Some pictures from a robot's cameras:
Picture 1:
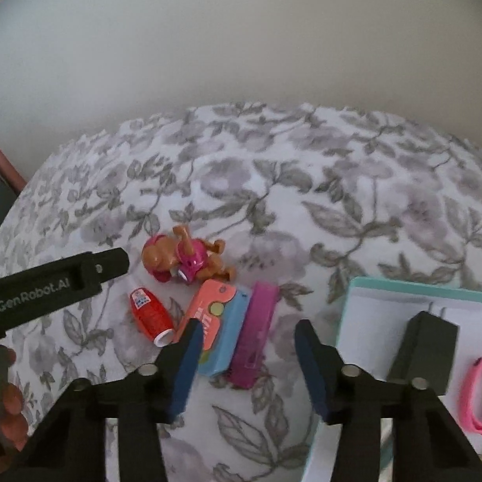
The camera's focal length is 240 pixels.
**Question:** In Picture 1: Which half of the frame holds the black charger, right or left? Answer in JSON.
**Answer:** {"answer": "right"}

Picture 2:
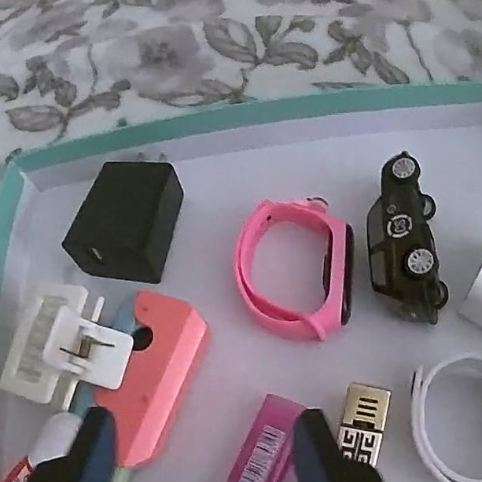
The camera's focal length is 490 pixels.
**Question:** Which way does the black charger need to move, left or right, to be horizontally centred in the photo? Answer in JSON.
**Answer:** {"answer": "right"}

